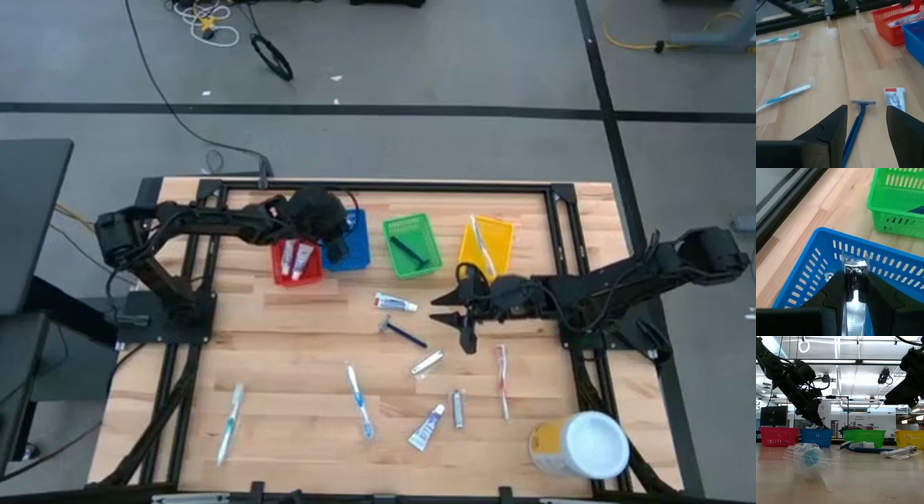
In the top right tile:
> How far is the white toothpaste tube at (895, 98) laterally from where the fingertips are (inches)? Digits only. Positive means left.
-2.2
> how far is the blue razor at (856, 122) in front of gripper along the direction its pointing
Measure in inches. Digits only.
4.3
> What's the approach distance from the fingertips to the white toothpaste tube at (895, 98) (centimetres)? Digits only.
13.3
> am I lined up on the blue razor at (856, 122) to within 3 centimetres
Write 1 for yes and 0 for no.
0
